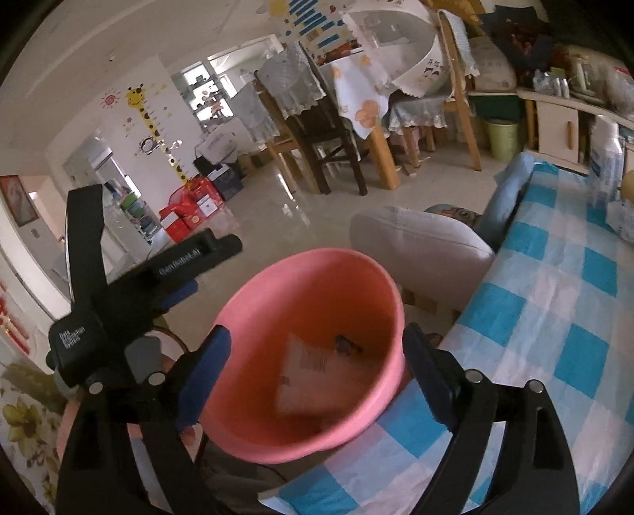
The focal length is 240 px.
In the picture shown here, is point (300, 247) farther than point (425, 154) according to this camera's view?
No

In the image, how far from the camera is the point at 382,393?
0.139 meters

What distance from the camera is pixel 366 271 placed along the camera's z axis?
0.224 metres

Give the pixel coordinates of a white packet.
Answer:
[305, 372]

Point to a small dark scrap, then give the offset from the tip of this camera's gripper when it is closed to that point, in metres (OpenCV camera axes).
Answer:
(347, 345), offset (0.041, 0.088, 0.221)

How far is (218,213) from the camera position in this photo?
2.560 m

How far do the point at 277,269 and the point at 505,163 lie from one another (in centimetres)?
146.4

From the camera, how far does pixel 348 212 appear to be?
1.321 m

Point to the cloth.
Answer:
[555, 317]

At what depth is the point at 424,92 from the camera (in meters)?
0.926

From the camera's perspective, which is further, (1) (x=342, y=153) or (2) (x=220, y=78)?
(2) (x=220, y=78)

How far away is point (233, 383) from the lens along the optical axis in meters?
0.243

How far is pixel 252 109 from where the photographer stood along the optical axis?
1297 millimetres

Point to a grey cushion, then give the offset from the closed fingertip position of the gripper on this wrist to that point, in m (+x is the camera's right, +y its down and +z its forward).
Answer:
(416, 246), offset (0.126, -0.057, 0.170)

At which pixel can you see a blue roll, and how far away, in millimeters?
(507, 194), 255 millimeters

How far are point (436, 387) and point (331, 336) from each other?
0.299 m

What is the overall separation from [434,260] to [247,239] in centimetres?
154.9

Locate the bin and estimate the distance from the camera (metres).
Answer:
(277, 301), 0.298 metres

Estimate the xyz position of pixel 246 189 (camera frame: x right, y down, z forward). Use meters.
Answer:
(-0.869, -0.869, 2.745)

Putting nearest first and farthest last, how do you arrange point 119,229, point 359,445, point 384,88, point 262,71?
1. point 359,445
2. point 384,88
3. point 262,71
4. point 119,229

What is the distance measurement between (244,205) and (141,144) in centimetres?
168.6

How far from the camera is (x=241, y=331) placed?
0.909ft

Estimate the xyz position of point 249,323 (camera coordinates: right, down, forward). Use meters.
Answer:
(-0.085, 0.075, 0.284)
